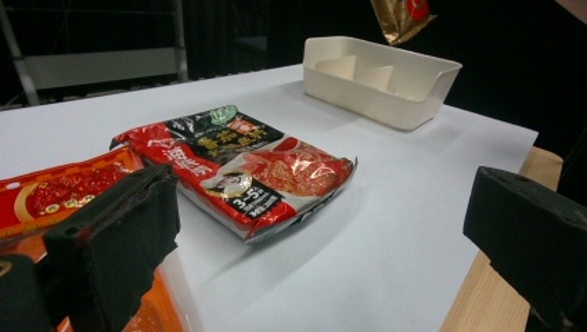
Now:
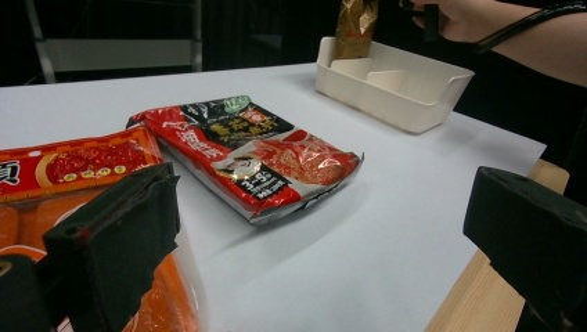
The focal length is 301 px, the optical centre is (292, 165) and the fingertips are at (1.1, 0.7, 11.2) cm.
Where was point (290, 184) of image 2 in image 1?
[283, 199]
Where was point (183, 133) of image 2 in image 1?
[169, 151]
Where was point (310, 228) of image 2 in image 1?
[308, 242]
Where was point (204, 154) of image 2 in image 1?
[192, 172]
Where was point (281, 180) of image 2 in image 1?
[274, 195]
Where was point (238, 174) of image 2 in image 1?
[229, 193]
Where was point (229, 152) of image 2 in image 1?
[218, 168]
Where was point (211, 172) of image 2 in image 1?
[200, 191]
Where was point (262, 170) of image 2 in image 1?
[253, 186]
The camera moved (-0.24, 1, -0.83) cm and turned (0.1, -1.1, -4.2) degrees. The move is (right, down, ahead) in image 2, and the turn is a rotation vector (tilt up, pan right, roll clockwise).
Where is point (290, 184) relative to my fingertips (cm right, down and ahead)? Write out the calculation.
Match in image 1: (283, 199)
Lens distortion: small
Without the rotation = (283, 199) rotated by (-0.1, 1.1, 4.2) degrees = (286, 199)
Shift in y = 199 − 184 = 15 px
Pixels from centre = 199 − 165 = 34 px
Depth = (focal length × move down − pixels from centre × move ahead) / shift = (301 × 1 − 34 × (-0.83)) / 15 = (301 − (-28.22)) / 15 = 329.22 / 15 = 21.9 cm
Right of the camera = (x − centre x) × depth / focal length = (290 − 292) × 21.9 / 301 = -0.1 cm
Down from the camera = (y − centre y) × depth / focal length = (184 − 165) × 21.9 / 301 = 1.4 cm
From the fingertips = (right, down, depth) − fingertips = (-0.1, 1.4, 21.9) − (1.1, 0.7, 11.2) = (-1.2, 0.7, 10.7) cm
Would the fingertips close on that exact spot? no
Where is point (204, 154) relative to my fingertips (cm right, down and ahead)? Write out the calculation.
Match in image 1: (192, 172)
Lens distortion: small
Without the rotation = (192, 172) rotated by (-0.1, 1.1, 4.2) degrees = (198, 165)
Shift in y = 165 − 154 = 11 px
Pixels from centre = 165 − 165 = 0 px
Depth = (focal length × move down − pixels from centre × move ahead) / shift = (301 × 1 − 0 × (-0.83)) / 11 = (301 − 0) / 11 = 301 / 11 = 27.4 cm
Right of the camera = (x − centre x) × depth / focal length = (204 − 292) × 27.4 / 301 = -8.0 cm
Down from the camera = (y − centre y) × depth / focal length = (154 − 165) × 27.4 / 301 = -1.0 cm
From the fingertips = (right, down, depth) − fingertips = (-8.0, -1.0, 27.4) − (1.1, 0.7, 11.2) = (-9.1, -1.7, 16.2) cm
Would the fingertips close on that exact spot? no
